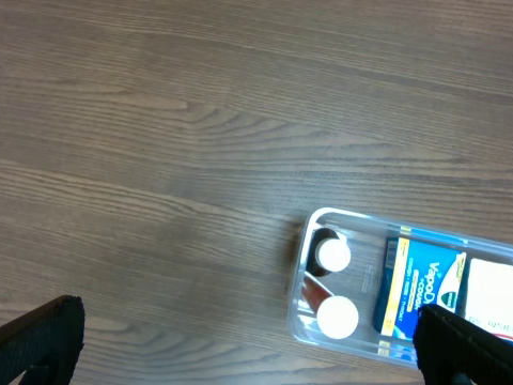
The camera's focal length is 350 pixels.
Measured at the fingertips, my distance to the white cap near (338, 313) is 21.5 cm.
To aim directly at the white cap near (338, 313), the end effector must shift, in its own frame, down.
